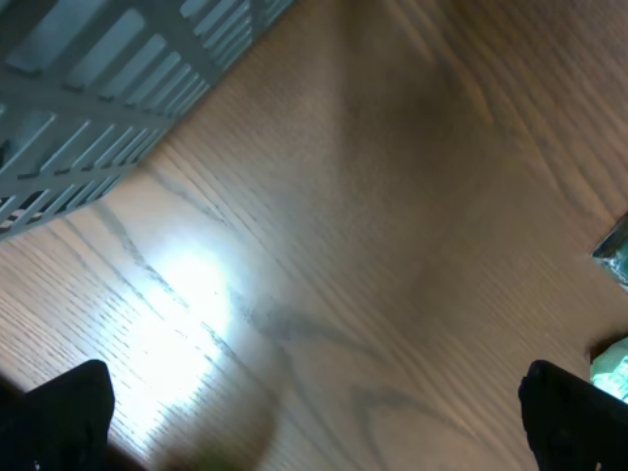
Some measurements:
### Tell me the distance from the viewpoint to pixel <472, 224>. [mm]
Pixel <472, 224> sits about 312 millimetres away.

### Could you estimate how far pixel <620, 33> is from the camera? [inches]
It's 11.7 inches away.

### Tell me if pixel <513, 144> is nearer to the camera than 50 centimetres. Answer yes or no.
yes

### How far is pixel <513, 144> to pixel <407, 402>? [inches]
Best guess: 8.3 inches.

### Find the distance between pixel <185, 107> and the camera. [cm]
It's about 25.3 centimetres away.

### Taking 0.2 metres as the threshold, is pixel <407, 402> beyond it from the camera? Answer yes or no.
yes

